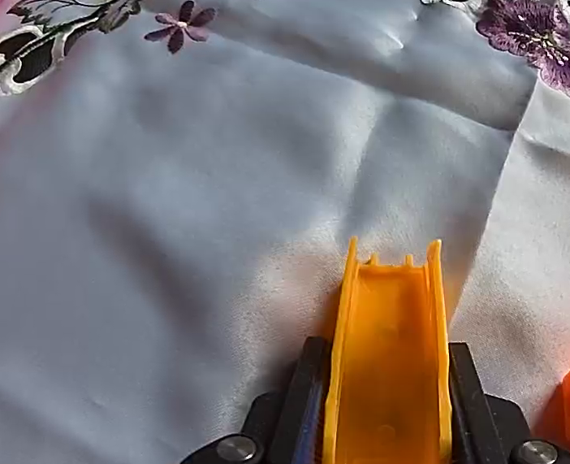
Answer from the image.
What's the camera depth reading for the surface at x=425, y=282? 4.8 inches.
What's the distance to the surface at x=163, y=27 from the camera position? 7.4 inches.
From where this photo was taken, how far away is the surface at x=467, y=222? 5.5 inches.
Estimate how far the surface at x=163, y=27 lies from the surface at x=425, y=282 in the physical scene. 5.7 inches.
how much deeper in the frame is the surface at x=472, y=69 than the surface at x=426, y=255 1.8 inches.
What distance is there between the surface at x=130, y=196 and the surface at x=472, y=69? 5.1 inches.
What distance is the surface at x=130, y=196 from the camera at? 5.9 inches.
I'm wondering how far the surface at x=426, y=255 is from the surface at x=270, y=207. 1.9 inches.
